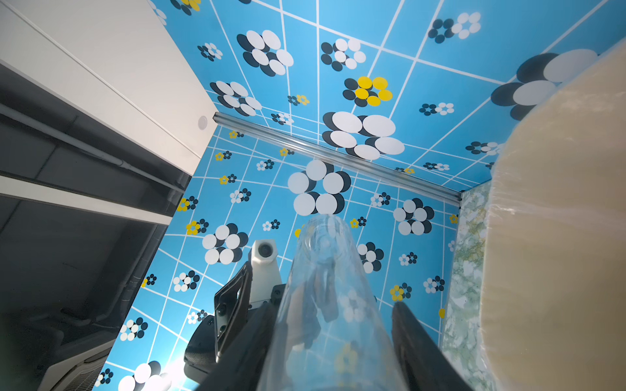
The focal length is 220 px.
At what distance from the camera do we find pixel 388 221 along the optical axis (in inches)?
30.11

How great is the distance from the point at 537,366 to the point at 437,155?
54.0 cm

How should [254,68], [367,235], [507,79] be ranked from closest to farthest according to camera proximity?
[507,79] < [254,68] < [367,235]

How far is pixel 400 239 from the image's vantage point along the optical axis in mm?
751

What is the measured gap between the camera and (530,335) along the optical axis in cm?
15.9

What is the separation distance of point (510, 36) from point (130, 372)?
121.8 centimetres

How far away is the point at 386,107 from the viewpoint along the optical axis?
1.705ft

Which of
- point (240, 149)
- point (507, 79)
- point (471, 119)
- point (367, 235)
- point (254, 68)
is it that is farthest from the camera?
point (240, 149)

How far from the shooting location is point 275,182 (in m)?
0.801

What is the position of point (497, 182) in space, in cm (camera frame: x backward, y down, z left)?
(-20.1, -0.7, -15.8)

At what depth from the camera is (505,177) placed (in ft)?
0.653

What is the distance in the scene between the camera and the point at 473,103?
1.432ft

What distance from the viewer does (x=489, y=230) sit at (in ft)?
0.630

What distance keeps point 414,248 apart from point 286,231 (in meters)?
0.442

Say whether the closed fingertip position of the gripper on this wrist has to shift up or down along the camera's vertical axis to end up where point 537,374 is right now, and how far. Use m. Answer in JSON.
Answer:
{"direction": "down", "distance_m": 0.066}

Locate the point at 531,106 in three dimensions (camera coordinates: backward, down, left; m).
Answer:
(-0.399, -0.145, -0.377)

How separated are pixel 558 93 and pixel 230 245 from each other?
2.684ft

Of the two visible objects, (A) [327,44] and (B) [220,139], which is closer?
(A) [327,44]

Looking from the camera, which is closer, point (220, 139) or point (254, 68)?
point (254, 68)

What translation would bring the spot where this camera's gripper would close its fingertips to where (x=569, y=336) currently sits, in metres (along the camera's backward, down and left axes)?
(-0.065, 0.049, -0.179)

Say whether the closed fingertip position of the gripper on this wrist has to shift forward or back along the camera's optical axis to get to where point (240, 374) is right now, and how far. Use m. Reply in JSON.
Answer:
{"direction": "back", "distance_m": 0.024}

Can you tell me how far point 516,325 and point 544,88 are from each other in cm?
39.3

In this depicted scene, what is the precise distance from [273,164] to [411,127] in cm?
48.9

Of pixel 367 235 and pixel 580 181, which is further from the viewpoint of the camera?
pixel 367 235

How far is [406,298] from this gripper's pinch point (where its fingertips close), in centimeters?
72.2

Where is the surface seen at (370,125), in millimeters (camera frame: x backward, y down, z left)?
(-601, -169, -125)

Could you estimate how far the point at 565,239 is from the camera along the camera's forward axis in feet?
0.557
